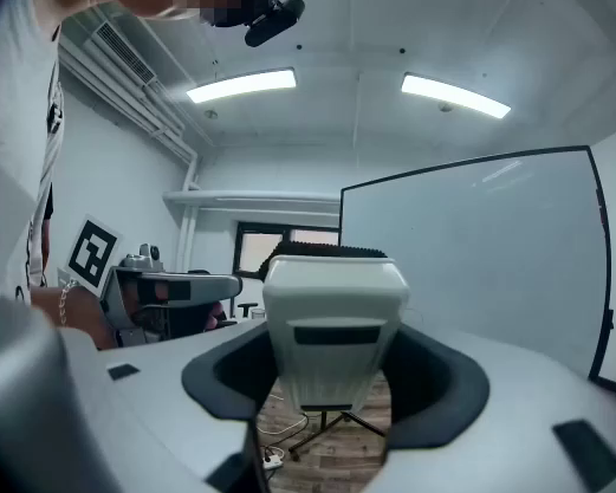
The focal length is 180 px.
How far away from the viewer does the spot at (x=246, y=299) sit? Use feet.
About 9.9 feet.

From this vantage point, how far off is the spot at (x=390, y=125)? Use feet.
Maybe 7.1 feet.

Tell me the distance between the spot at (x=408, y=215) and the spot at (x=341, y=115). Use feet.
roughly 7.4 feet

the spot at (x=452, y=263) or the spot at (x=341, y=115) nearer to camera
Closer: the spot at (x=452, y=263)

Depth reading at the spot at (x=408, y=215)? Use feet.
2.2 feet, roughly.

the spot at (x=421, y=263) further than 4.5 feet from cam
Return a boolean.
false

How far from the camera would you say the spot at (x=260, y=188) is? Use feet.
About 9.0 feet.

